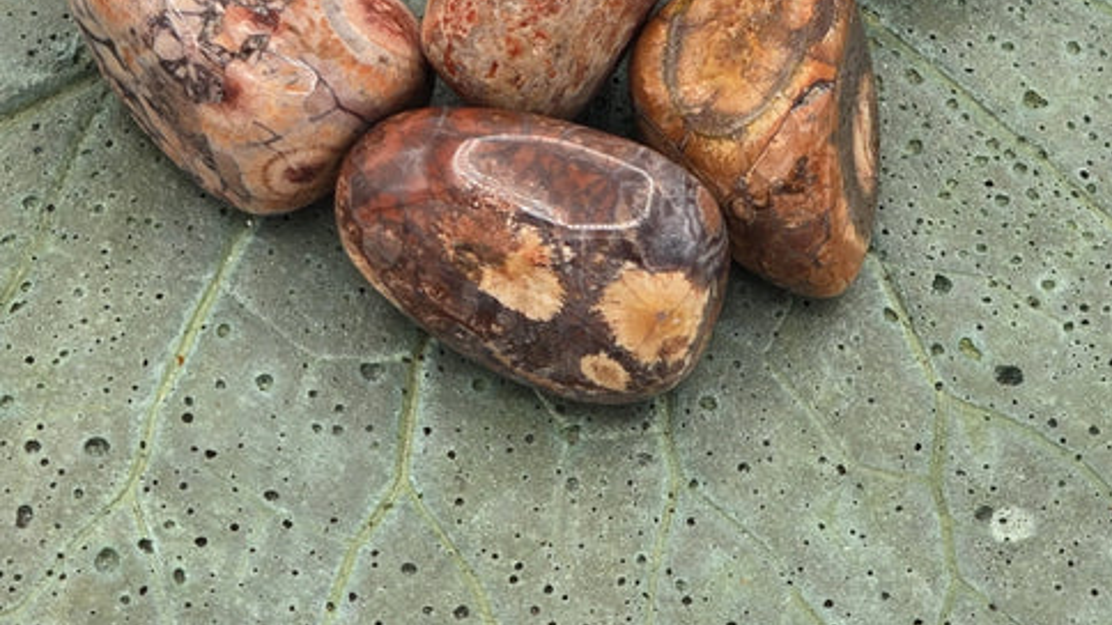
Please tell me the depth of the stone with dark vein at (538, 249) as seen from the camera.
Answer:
about 19.8cm
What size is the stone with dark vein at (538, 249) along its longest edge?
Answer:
about 2.6cm
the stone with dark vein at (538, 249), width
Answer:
about 1.7cm
